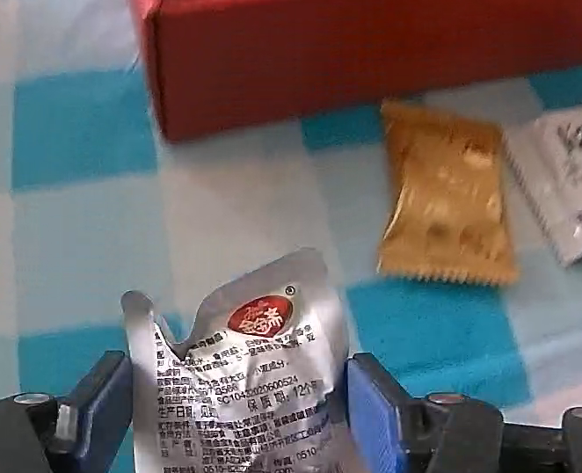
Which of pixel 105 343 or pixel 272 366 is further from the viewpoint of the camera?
pixel 105 343

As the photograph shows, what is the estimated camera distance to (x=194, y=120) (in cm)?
23.6

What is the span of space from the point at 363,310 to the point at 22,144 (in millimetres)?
143

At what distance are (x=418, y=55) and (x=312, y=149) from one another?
5.5cm

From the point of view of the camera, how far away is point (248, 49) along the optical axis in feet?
0.696

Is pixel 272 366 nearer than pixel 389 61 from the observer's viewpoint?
Yes

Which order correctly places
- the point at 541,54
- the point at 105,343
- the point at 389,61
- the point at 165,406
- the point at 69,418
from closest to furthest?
the point at 69,418 < the point at 165,406 < the point at 105,343 < the point at 389,61 < the point at 541,54

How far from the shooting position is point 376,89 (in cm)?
25.5

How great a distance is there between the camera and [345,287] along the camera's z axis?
22.6cm

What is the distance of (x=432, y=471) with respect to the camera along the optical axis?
0.082 metres

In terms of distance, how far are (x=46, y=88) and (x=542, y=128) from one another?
202 millimetres

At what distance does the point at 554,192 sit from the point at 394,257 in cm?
7.3

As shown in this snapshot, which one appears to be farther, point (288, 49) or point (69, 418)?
point (288, 49)

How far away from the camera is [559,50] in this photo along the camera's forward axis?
27.1 centimetres

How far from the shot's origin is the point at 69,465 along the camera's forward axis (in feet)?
0.313

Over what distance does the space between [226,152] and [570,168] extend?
13.4cm

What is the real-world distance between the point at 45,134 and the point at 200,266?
83mm

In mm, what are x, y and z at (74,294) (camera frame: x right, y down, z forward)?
(-73, 20, 215)

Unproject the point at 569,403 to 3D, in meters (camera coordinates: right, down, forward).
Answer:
(0.099, 0.059, 0.214)

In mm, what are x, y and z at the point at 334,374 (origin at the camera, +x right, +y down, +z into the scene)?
(10, 31, 147)

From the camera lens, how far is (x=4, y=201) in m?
0.228

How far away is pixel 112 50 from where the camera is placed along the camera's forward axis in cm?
26.5

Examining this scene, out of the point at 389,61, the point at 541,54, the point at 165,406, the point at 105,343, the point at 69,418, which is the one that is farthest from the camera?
the point at 541,54
